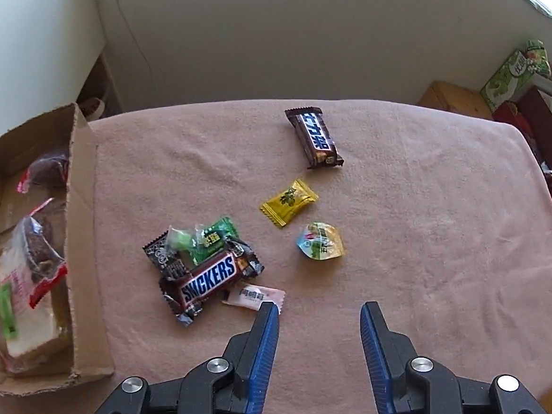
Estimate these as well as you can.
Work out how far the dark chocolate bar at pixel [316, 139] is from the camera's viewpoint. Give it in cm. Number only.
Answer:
27.9
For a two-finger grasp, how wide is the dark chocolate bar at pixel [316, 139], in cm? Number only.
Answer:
3.1
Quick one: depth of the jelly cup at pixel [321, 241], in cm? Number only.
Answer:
24.5
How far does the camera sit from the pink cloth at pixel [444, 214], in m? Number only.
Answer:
0.304
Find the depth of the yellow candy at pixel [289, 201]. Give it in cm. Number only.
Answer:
26.2
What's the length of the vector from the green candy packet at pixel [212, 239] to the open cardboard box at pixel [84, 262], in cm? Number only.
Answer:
11.8
